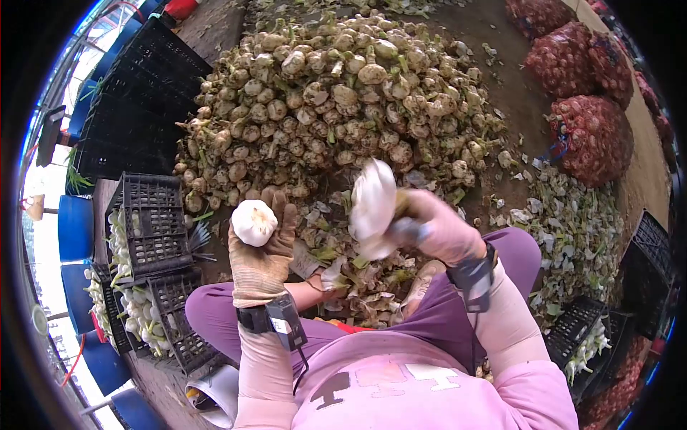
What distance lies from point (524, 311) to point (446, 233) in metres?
0.18

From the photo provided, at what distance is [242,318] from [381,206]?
0.22 meters

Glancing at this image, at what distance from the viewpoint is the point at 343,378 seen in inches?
9.14

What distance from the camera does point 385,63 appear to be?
0.43 m

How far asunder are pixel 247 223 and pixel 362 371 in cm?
23.8

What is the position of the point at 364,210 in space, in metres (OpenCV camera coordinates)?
(0.012, -0.012, 0.193)

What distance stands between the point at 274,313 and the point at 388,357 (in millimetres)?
171

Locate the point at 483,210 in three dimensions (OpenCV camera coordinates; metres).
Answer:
(0.410, -0.044, 0.592)

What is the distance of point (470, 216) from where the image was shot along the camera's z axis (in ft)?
1.97

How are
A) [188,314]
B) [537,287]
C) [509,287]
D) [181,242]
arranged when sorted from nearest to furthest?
[509,287]
[188,314]
[181,242]
[537,287]

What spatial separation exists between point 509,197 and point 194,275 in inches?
40.83

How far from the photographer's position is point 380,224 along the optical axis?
19.8 centimetres

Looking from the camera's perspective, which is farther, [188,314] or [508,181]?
[508,181]

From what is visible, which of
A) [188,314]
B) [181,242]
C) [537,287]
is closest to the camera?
[188,314]

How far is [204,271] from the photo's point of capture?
0.59 meters

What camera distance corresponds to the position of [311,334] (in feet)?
1.32

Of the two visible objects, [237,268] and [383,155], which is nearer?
[237,268]

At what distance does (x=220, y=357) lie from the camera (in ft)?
1.93

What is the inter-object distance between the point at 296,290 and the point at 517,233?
1.576 ft

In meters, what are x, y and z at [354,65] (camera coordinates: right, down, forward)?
(0.008, -0.343, 0.384)

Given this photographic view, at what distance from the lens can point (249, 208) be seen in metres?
0.25

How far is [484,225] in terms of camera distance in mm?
591

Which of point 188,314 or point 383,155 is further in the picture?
point 383,155
